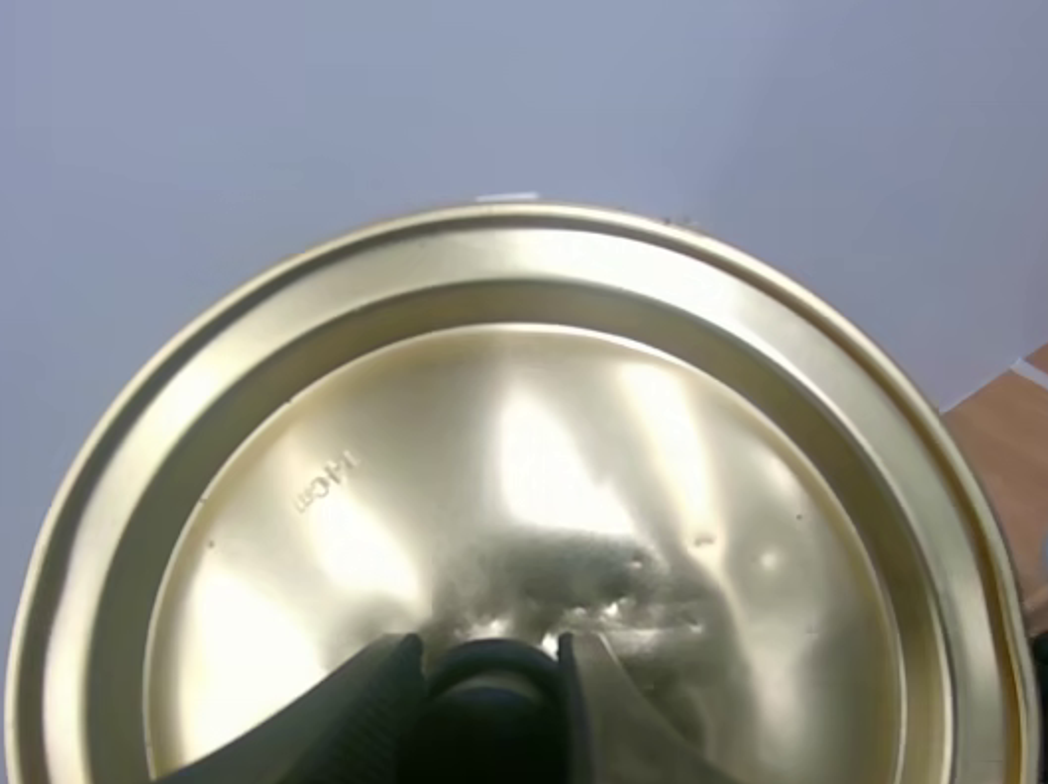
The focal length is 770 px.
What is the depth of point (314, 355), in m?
0.14
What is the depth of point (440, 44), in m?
0.27
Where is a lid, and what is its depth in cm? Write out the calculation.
Location: (533, 424)
Endpoints: (63, 486), (1016, 608)
Size in the image = √((1016 - 63)² + (608 - 486)²) = 961 px
Actual size ≈ 16.2 cm
Depth = focal length · actual size / size in the image = 770 · 16.2 / 961 = 13.0 cm
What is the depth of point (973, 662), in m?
0.13
